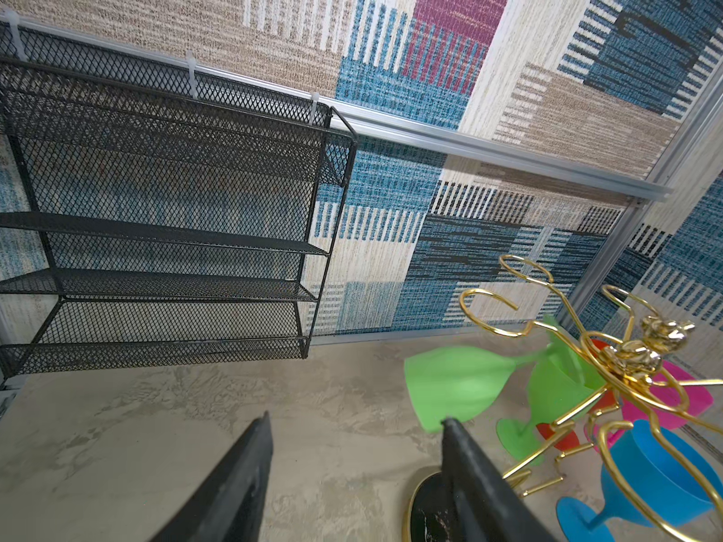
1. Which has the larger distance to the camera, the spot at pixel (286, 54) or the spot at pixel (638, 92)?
spot at pixel (638, 92)
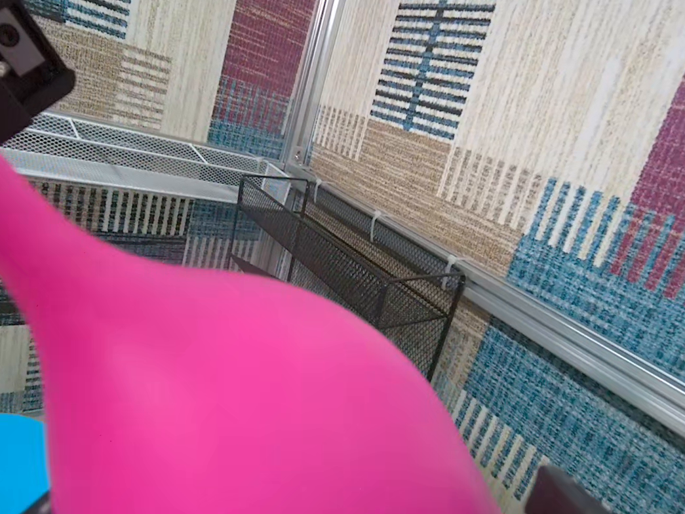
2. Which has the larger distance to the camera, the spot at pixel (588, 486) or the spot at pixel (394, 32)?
spot at pixel (394, 32)
